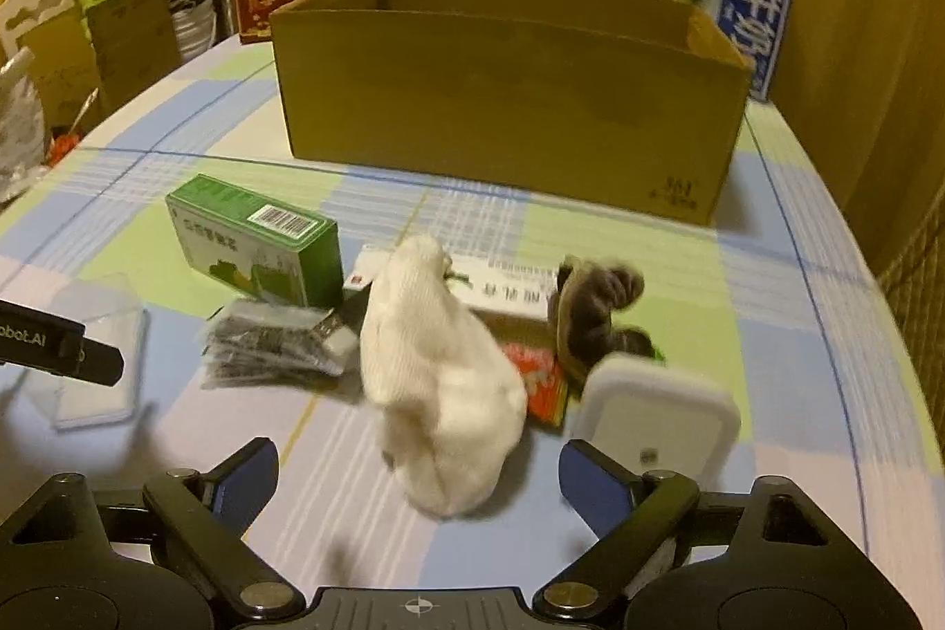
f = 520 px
From the camera's viewpoint, the closer of the white cloth and the red packet is the white cloth.
Taking its longest dimension, the white cloth measures about 92 mm.
Comparing how far the open cardboard box and the white labelled carton are from the camera, the nearer is the white labelled carton.
